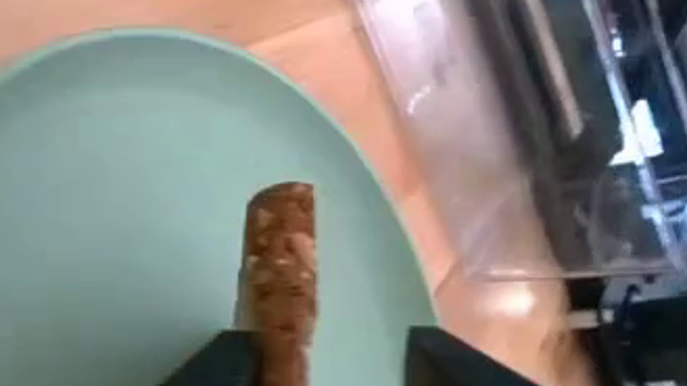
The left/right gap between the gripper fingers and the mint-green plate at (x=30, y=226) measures 6.5 cm left.
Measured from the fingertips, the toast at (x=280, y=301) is 1.5 cm away.
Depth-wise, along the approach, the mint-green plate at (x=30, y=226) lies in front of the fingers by 4.6 cm.
